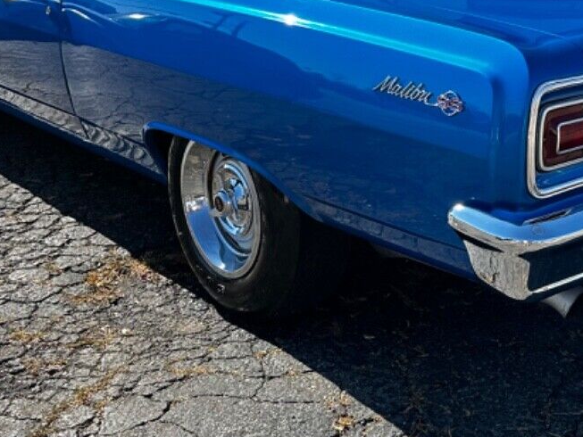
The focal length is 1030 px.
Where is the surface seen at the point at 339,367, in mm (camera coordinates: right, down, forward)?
(145, 431, 3067)

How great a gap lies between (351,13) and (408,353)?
1.08m

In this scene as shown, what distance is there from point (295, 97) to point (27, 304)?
1.32m

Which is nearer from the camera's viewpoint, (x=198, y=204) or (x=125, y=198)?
(x=198, y=204)

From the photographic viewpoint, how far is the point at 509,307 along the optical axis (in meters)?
3.41

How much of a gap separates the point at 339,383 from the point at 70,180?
2.20 m

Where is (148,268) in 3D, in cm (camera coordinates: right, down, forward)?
(-50, 17, 379)

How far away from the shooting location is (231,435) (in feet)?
9.03

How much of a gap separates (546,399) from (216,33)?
4.57ft

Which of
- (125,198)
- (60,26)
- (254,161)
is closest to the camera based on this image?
(254,161)

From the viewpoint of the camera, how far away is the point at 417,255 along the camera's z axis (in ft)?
8.50

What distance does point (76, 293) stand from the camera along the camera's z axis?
11.9ft

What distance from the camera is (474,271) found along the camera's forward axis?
240cm

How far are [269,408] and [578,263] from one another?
0.96 metres

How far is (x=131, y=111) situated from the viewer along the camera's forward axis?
3470 millimetres

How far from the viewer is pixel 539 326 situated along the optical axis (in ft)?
10.7

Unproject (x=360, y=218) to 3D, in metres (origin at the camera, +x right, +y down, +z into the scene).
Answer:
(0.18, 0.00, 2.69)

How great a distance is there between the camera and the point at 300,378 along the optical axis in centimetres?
301

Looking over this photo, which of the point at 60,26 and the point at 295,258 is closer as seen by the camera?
the point at 295,258

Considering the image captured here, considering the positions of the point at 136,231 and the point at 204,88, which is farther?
the point at 136,231

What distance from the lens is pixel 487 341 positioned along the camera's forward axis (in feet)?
10.4

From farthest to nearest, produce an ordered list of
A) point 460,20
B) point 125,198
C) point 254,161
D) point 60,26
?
point 125,198 → point 60,26 → point 254,161 → point 460,20

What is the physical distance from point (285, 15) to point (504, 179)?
85 centimetres
